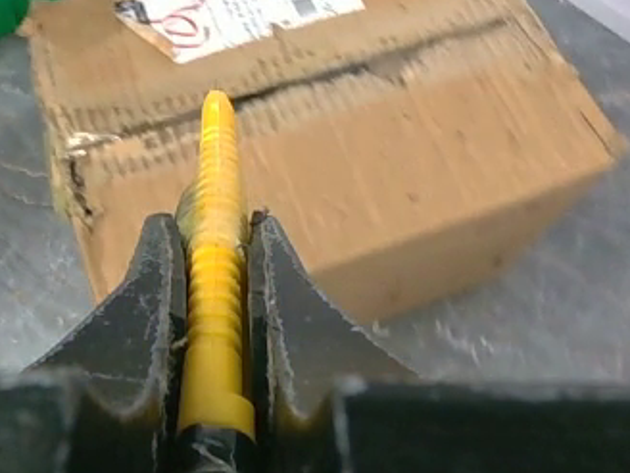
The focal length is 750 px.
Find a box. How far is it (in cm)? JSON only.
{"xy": [419, 125], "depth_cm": 36.7}
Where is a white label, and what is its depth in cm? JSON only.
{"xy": [231, 6], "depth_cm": 40.4}
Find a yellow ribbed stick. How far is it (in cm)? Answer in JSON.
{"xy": [210, 208], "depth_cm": 13.3}
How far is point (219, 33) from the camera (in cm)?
39.6
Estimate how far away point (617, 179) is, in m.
0.56
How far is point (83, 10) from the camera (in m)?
0.40
